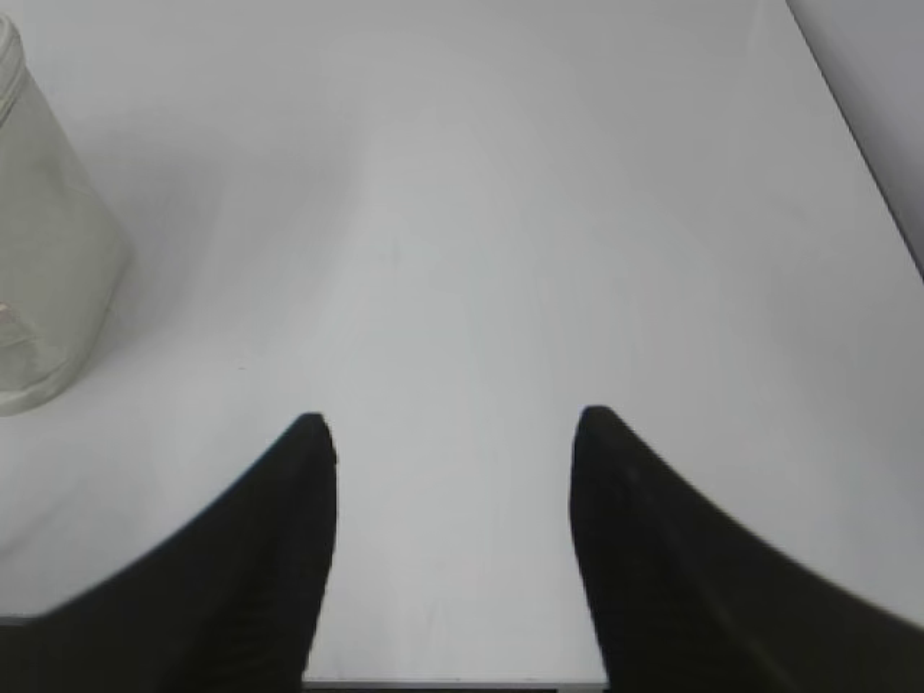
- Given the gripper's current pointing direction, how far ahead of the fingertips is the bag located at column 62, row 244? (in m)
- About 0.253 m
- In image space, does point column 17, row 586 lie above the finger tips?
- No
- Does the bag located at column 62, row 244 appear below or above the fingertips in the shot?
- Above
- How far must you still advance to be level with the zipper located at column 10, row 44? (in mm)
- About 249 mm
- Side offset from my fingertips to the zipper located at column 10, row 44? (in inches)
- Left: 7.7 in
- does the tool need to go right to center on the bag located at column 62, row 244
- No
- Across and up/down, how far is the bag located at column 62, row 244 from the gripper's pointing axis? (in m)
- Left: 0.197 m; down: 0.042 m
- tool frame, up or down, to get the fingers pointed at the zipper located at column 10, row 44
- Up
